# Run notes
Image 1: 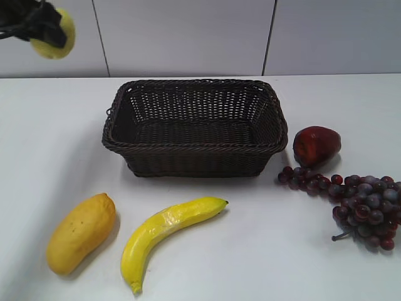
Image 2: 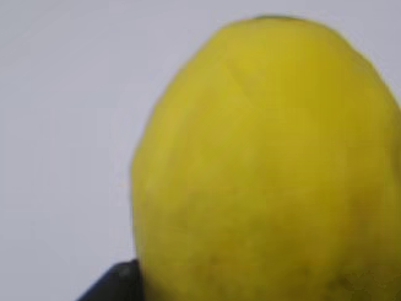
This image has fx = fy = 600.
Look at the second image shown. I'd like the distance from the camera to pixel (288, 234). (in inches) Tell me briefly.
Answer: Estimated at 3.7 inches.
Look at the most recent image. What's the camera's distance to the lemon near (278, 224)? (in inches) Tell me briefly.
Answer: Looks like 3.7 inches.
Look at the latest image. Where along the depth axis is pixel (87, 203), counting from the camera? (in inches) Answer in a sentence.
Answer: Pixel (87, 203) sits about 13.5 inches away.
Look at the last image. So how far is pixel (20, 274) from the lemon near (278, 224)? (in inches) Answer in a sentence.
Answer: I'd say 10.6 inches.
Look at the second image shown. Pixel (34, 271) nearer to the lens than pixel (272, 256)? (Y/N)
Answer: N
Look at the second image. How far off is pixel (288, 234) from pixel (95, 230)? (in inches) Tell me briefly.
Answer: Just about 10.0 inches.
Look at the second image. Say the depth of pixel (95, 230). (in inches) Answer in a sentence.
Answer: I'd estimate 13.2 inches.
